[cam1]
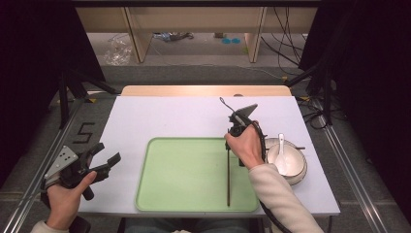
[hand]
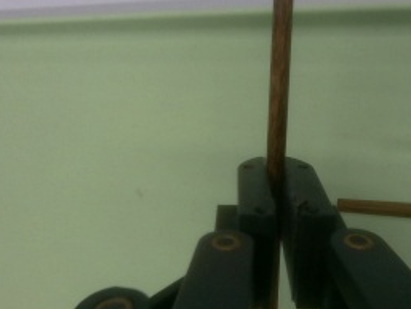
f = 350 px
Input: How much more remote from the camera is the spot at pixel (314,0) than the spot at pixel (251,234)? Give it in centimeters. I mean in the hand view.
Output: 6.5 centimetres
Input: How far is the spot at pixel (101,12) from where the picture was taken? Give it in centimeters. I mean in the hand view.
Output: 18.1 centimetres
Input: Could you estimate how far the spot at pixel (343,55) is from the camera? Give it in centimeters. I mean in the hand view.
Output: 13.7 centimetres
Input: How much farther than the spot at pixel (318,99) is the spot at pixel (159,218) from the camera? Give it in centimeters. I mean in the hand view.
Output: 4.3 centimetres
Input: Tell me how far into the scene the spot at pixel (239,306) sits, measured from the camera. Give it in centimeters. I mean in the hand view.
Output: 5.2 centimetres
